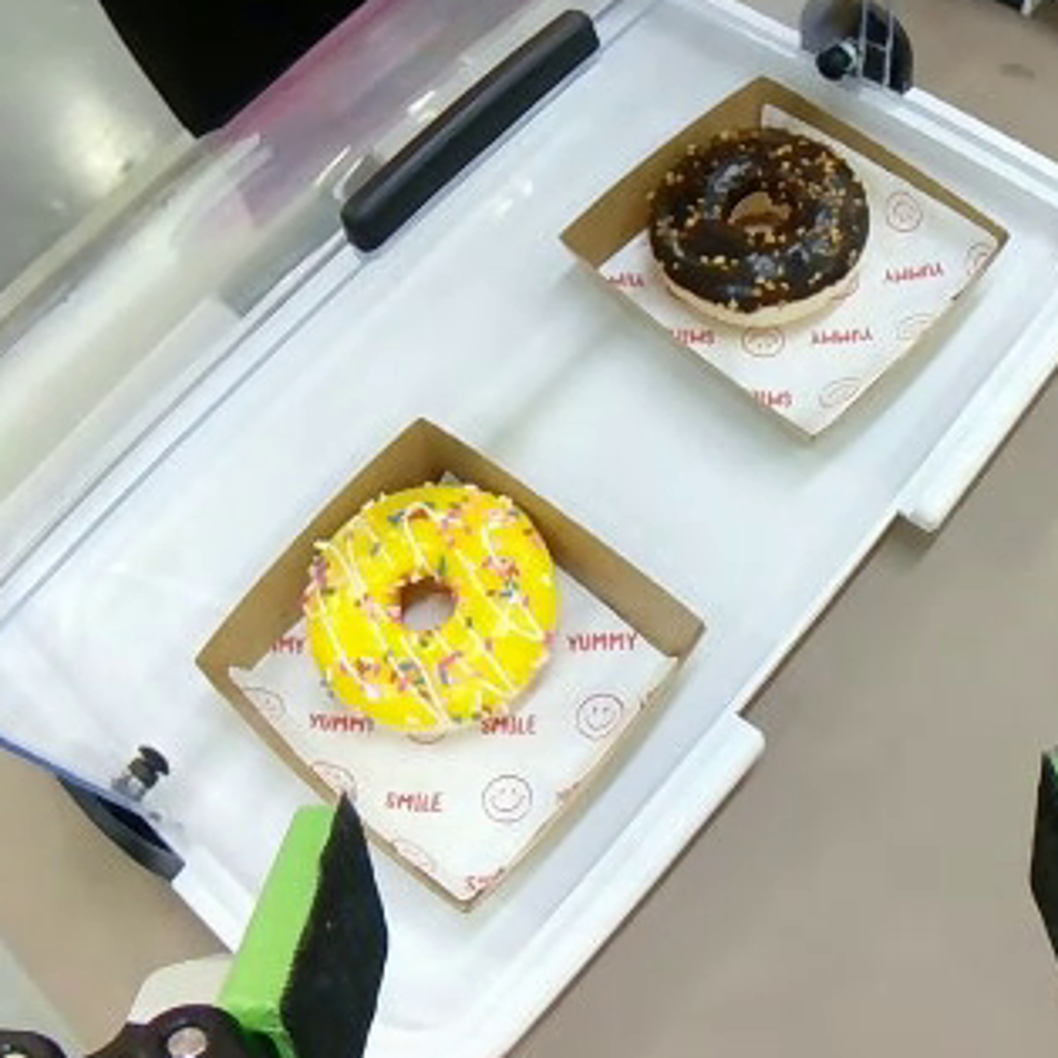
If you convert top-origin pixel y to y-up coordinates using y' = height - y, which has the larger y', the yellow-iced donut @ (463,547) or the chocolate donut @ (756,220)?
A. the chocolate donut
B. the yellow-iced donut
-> A. the chocolate donut
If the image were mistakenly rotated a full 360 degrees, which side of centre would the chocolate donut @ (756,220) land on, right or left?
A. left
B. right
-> B. right
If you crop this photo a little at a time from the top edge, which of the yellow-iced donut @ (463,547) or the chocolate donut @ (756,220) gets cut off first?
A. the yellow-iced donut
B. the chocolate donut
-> B. the chocolate donut
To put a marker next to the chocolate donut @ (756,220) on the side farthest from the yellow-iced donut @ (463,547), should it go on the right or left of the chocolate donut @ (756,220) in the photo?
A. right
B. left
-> A. right
